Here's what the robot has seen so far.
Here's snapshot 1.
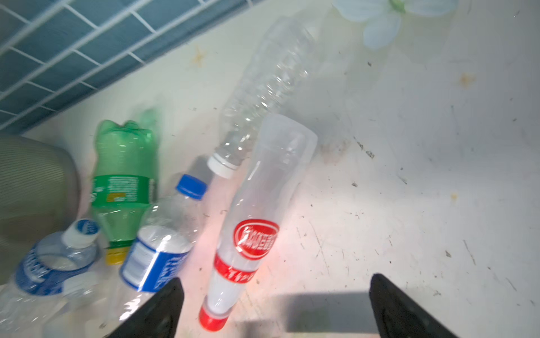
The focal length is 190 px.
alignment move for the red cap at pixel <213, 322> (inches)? 2.3 to the left / 4.5 down
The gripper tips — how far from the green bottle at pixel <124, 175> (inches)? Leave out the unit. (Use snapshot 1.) 8.7
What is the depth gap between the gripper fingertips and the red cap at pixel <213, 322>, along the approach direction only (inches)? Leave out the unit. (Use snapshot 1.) 1.8
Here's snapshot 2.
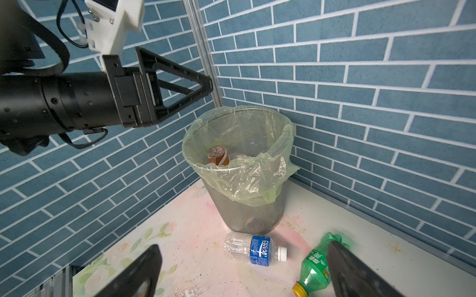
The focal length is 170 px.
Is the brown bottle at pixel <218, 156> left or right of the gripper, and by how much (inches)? 2.5 to the left
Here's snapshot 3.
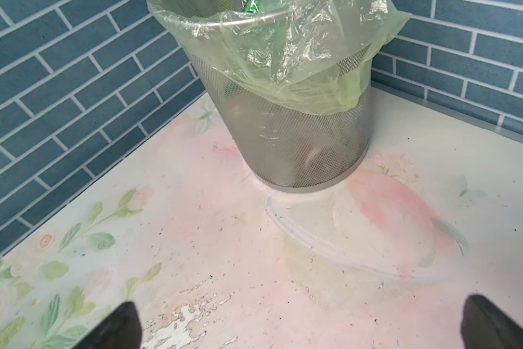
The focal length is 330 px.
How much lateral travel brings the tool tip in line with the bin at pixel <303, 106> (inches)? 0.4 to the right
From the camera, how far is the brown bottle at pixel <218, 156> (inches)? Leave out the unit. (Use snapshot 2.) 19.1
